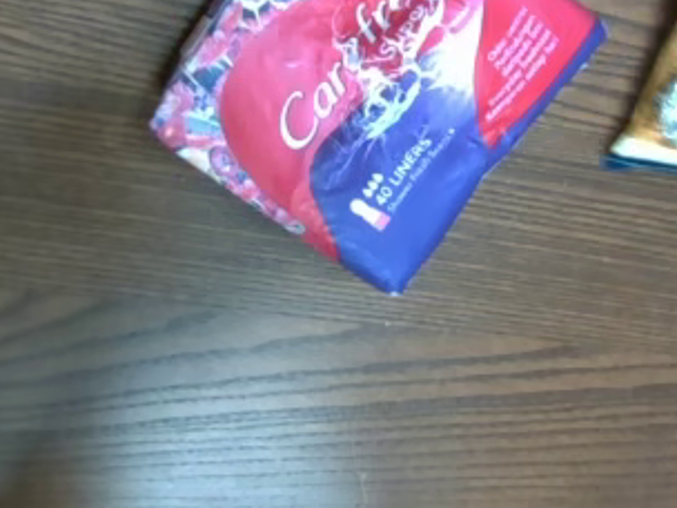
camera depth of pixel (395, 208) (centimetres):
27
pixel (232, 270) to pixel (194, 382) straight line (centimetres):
6
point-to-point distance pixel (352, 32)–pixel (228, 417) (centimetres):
19
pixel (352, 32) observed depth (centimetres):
26
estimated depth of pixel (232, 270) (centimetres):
33
